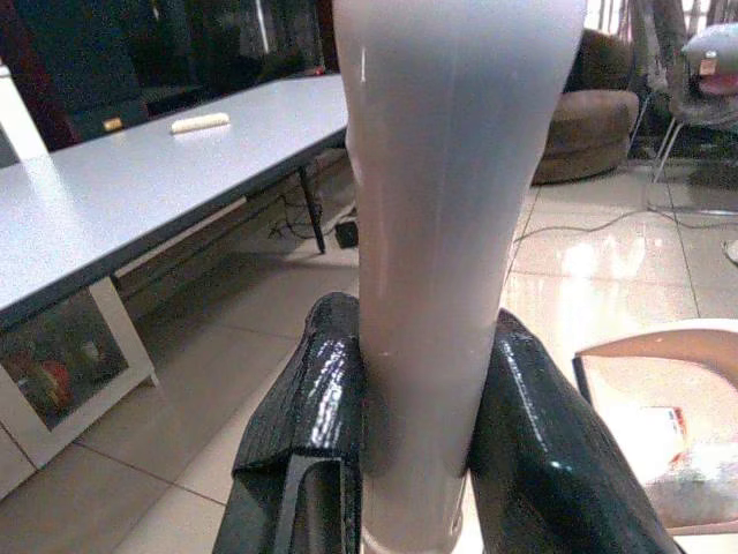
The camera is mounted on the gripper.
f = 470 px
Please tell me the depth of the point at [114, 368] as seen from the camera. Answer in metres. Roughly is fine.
Approximately 1.12 metres.
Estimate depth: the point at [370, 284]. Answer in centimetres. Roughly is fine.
Approximately 7 centimetres.
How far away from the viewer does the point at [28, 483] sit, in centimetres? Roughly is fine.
Approximately 95 centimetres.
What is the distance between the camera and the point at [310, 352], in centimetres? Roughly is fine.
Approximately 7 centimetres.
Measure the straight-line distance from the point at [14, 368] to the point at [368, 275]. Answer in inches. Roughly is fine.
Approximately 46 inches.
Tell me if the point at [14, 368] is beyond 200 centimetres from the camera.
No.
